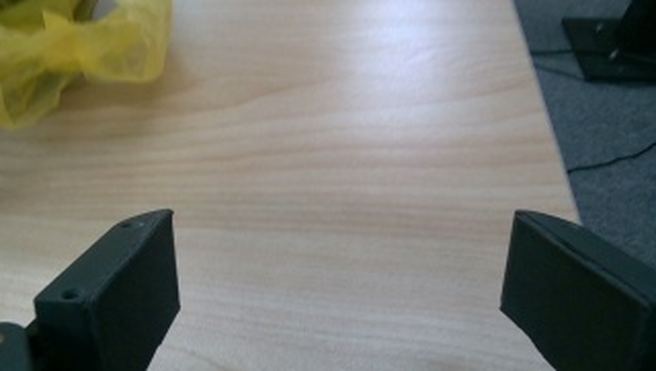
- is the spot at pixel (x=329, y=281) further away than 30cm from cam
Yes or no?
- No
- is the spot at pixel (x=255, y=124) further away than 30cm from cam
Yes or no?
- No
- is the spot at pixel (x=536, y=234) further away than 13cm from cam
Yes or no?
- No
- is the spot at pixel (x=101, y=167) further away than 40cm from cam
Yes or no?
- No
- is the spot at pixel (x=193, y=224) further away than 34cm from cam
Yes or no?
- No
- is the spot at pixel (x=140, y=93) further away than 42cm from cam
Yes or no?
- No
- Tell me the distance from the viewpoint to the spot at pixel (x=62, y=369).
- 6.3cm
- How far from the spot at pixel (x=101, y=167) is the spot at pixel (x=255, y=124)?
- 6.4cm
